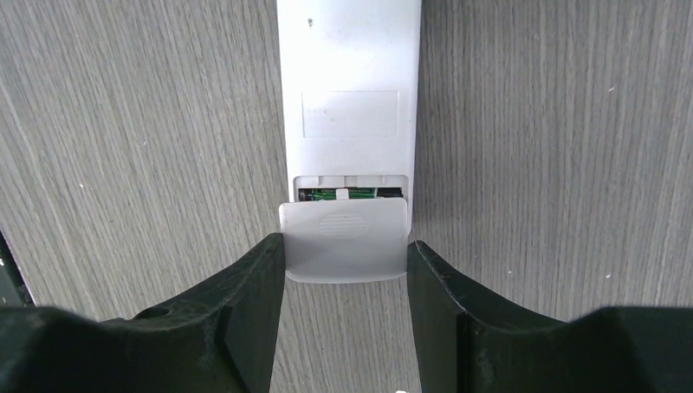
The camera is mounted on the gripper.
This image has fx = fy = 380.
| nearer item, the spot at (530, 278) vs the spot at (242, 347) | spot at (242, 347) |
| the spot at (463, 313) camera distance (m) | 0.07 |
| the spot at (527, 76) range from camera (m) | 0.16 |
| the spot at (644, 118) distance from viewpoint (m) | 0.17 |
